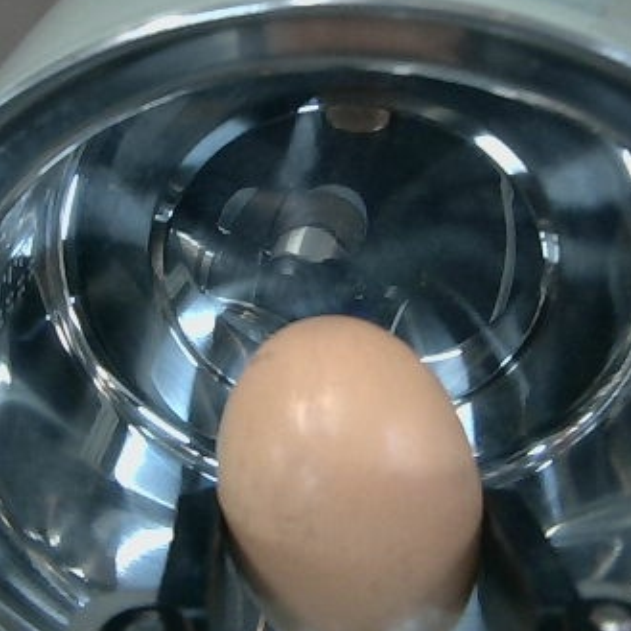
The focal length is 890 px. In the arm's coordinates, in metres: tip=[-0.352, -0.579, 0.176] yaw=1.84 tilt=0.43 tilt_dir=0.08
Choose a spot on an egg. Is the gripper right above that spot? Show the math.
Egg: at (348, 474)
Where the gripper would land: (348, 542)
Gap right in the picture ≈ -0.001 m
Gap up in the picture ≈ 0.028 m
Picture right, in the arm's axes = (cos(yaw), sin(yaw)) = (cos(1.84), sin(1.84)) = (-0.266, 0.964)
Picture up, in the arm's axes = (-sin(yaw), cos(yaw)) = (-0.964, -0.266)
Move = gap right * picture right + gap up * picture up = -0.001 * (-0.266, 0.964) + 0.028 * (-0.964, -0.266) = (-0.027, -0.008) m
Target = tip + move = (-0.352, -0.579) + (-0.027, -0.008) = (-0.379, -0.587) m
Length of the move = sqrt((-0.027)^2 + (-0.008)^2) = 0.028 m
Lined up (within 0.02 m)? 0.028 >= 0.02, so no
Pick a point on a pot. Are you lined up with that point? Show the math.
Pot: at (578, 263)
Where the gripper would land: (348, 542)
Gap right in the picture ≈ 0.072 m
Gap up in the picture ≈ -0.022 m (as if seen from straight overhead; perspective puts the point's pixel above the landing spot)
Picture right, in the arm's axes = (cos(yaw), sin(yaw)) = (cos(1.84), sin(1.84)) = (-0.266, 0.964)
Picture up, in the arm's axes = (-sin(yaw), cos(yaw)) = (-0.964, -0.266)
Move = gap right * picture right + gap up * picture up = 0.072 * (-0.266, 0.964) + (-0.022) * (-0.964, -0.266) = (0.002, 0.075) m
Target = tip + move = (-0.352, -0.579) + (0.002, 0.075) = (-0.350, -0.504) m
Length of the move = sqrt(0.002^2 + 0.075^2) = 0.075 m
Lined up (within 0.02 m)? 0.075 >= 0.02, so no
